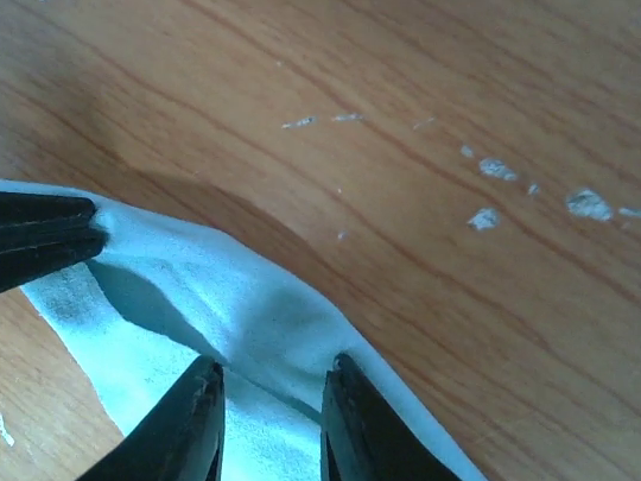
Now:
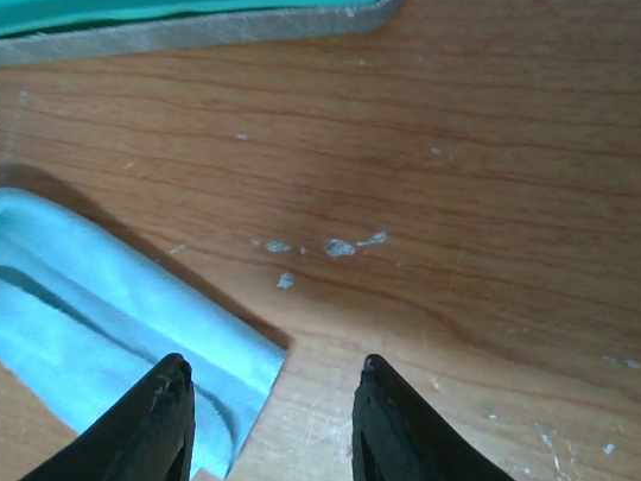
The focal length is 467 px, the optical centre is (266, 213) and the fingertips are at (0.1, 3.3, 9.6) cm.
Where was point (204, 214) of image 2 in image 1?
[409, 83]
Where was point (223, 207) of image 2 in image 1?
[444, 84]
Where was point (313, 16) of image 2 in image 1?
out of view
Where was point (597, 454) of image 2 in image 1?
out of view
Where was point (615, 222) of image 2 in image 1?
out of view
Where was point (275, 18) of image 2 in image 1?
out of view
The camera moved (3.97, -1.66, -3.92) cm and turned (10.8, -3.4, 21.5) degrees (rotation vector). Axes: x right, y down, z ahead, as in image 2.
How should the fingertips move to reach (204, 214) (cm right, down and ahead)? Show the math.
Match in image 1: (409, 83)
Lens distortion: small
Without the rotation = (409, 83) rotated by (-10.8, 3.4, -21.5) degrees = (392, 124)
Parallax in x = 392 - 204 = 188 px
Pixels from centre = 392 - 266 = 126 px
Depth = (focal length * move right - pixels from centre * move ahead) / parallax = (467 * 3.97 - 126 * (-3.92)) / 188 = (1853.99 - (-493.92)) / 188 = 2347.91 / 188 = 12.5 cm
Right of the camera = (x - centre x) * depth / focal length = (204 - 266) * 12.5 / 467 = -1.7 cm
Down from the camera = (y - centre y) * depth / focal length = (214 - 213) * 12.5 / 467 = 0.0 cm
Offset = (right, down, depth) - fingertips = (-1.7, 0.0, 12.5) - (0.1, 3.3, 9.6) = (-1.8, -3.3, 2.9) cm
Between the fingers? no
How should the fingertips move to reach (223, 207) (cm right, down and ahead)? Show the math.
Match in image 1: (444, 84)
Lens distortion: small
Without the rotation = (444, 84) rotated by (-10.8, 3.4, -21.5) degrees = (424, 112)
Parallax in x = 424 - 223 = 201 px
Pixels from centre = 424 - 266 = 158 px
Depth = (focal length * move right - pixels from centre * move ahead) / parallax = (467 * 3.97 - 158 * (-3.92)) / 201 = (1853.99 - (-619.36)) / 201 = 2473.35 / 201 = 12.3 cm
Right of the camera = (x - centre x) * depth / focal length = (223 - 266) * 12.3 / 467 = -1.1 cm
Down from the camera = (y - centre y) * depth / focal length = (207 - 213) * 12.3 / 467 = -0.2 cm
Offset = (right, down, depth) - fingertips = (-1.1, -0.2, 12.3) - (0.1, 3.3, 9.6) = (-1.2, -3.5, 2.7) cm
Between the fingers? no
